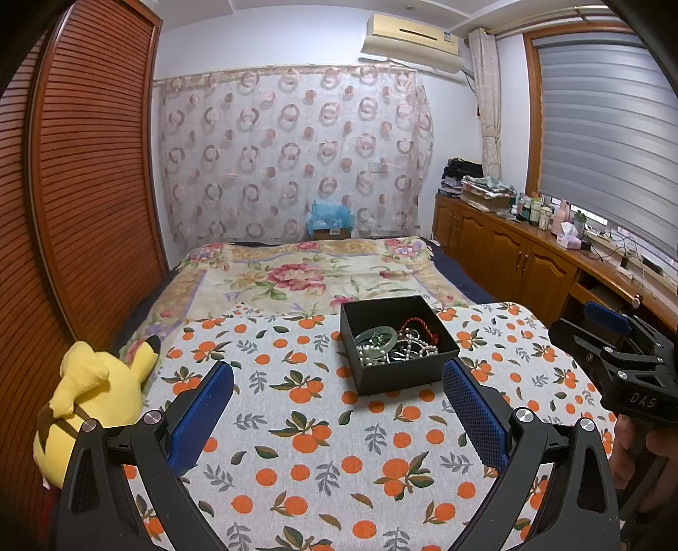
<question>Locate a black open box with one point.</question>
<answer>(407, 375)</answer>
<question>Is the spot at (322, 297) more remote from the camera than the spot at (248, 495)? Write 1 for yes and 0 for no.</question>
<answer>1</answer>
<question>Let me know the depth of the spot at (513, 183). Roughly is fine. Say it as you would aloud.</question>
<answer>One hundred sixty-six centimetres.</answer>
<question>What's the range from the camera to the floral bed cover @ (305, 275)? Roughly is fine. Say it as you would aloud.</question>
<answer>One hundred twenty centimetres.</answer>
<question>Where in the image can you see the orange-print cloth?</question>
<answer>(321, 457)</answer>
